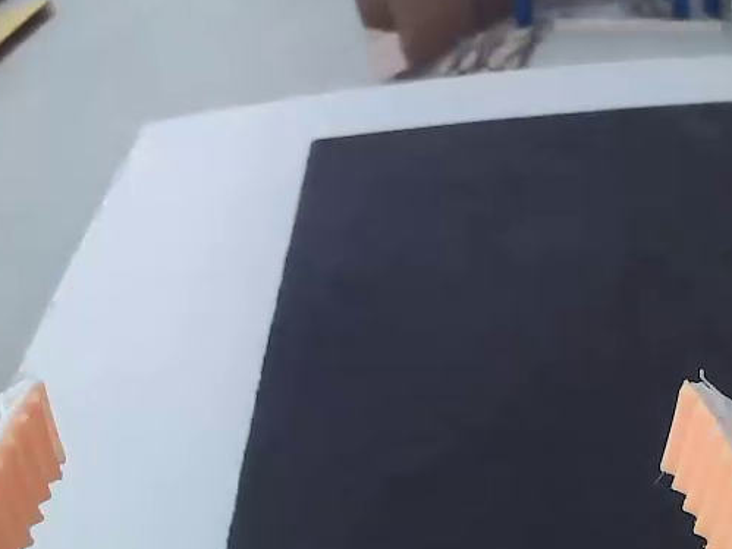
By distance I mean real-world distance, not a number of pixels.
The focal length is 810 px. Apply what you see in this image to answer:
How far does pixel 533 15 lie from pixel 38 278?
86.38 inches

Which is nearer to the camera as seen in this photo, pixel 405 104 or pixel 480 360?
pixel 480 360

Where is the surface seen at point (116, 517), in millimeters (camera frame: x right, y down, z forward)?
(-189, 184, 564)

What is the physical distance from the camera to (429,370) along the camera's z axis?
2.082ft

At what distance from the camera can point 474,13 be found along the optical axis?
3146 mm

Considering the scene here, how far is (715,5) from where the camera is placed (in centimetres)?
293.0

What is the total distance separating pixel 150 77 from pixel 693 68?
326.1 centimetres

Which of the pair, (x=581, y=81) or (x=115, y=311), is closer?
(x=115, y=311)

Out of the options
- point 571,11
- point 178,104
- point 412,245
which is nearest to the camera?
point 412,245

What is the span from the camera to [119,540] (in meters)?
0.546

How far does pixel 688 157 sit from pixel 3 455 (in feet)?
2.739

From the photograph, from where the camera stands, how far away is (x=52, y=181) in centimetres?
312.8

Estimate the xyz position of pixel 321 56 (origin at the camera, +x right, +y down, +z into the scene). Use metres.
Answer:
(-0.200, -0.989, 3.573)

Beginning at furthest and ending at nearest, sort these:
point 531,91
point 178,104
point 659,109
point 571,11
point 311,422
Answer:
point 178,104 → point 571,11 → point 531,91 → point 659,109 → point 311,422

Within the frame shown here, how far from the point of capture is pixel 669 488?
1.641 ft

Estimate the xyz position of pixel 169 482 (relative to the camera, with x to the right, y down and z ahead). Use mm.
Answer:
(-150, 159, 586)

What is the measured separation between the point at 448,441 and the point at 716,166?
1.496ft

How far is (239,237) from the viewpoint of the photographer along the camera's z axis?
0.839m

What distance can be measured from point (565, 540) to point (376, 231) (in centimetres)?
39.8

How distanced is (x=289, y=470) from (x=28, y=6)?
577.1cm

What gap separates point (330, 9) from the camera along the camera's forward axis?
4058 millimetres

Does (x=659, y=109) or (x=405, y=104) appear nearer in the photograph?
(x=659, y=109)

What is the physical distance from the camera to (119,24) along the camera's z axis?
15.247 feet
